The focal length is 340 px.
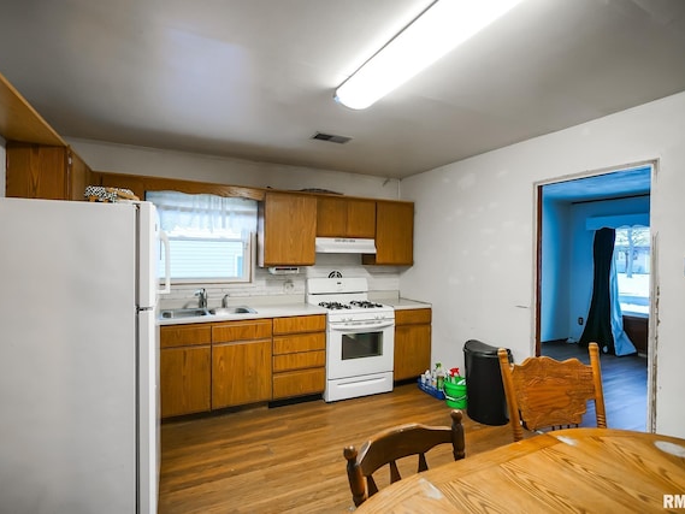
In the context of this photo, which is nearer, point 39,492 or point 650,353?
point 39,492

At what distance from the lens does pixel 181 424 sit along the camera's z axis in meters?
2.95

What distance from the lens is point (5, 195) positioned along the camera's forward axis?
80.2 inches

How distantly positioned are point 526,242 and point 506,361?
1894 mm

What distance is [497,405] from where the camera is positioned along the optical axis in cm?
302

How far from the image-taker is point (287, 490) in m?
2.12

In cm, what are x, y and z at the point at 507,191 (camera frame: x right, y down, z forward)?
(150, -59, 317)

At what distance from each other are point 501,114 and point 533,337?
1.84m

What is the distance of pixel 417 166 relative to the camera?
3977mm

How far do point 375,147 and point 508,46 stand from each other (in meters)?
1.68

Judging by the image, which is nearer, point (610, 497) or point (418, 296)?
point (610, 497)

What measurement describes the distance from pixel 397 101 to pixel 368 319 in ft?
7.00

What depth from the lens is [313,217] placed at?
12.3 feet

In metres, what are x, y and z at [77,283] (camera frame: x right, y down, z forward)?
(-1.14, 0.11, 1.46)

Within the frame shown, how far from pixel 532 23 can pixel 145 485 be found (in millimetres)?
2687

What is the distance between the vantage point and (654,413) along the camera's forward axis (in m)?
2.22

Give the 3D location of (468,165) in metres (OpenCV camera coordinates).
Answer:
(1.30, -0.94, 3.57)

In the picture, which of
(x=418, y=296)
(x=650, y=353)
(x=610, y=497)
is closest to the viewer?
(x=610, y=497)

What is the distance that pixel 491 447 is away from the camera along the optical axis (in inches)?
105

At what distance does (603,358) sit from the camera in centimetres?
513

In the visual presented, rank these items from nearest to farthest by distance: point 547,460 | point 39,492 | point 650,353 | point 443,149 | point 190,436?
point 547,460
point 39,492
point 650,353
point 190,436
point 443,149

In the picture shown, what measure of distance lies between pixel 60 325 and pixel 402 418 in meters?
2.70
